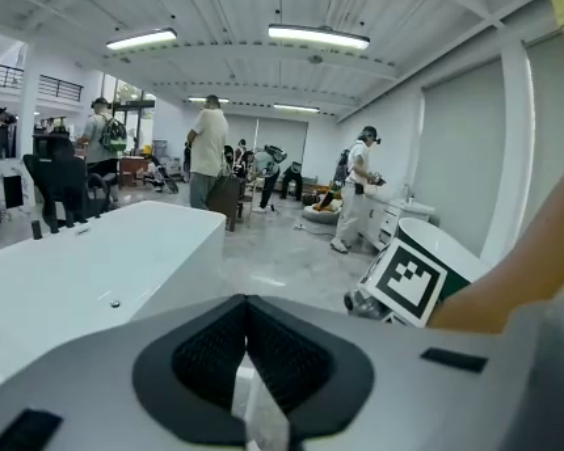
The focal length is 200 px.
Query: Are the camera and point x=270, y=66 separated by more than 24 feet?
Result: no
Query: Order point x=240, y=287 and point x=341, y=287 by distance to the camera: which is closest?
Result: point x=240, y=287
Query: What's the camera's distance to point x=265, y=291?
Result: 5.4 feet
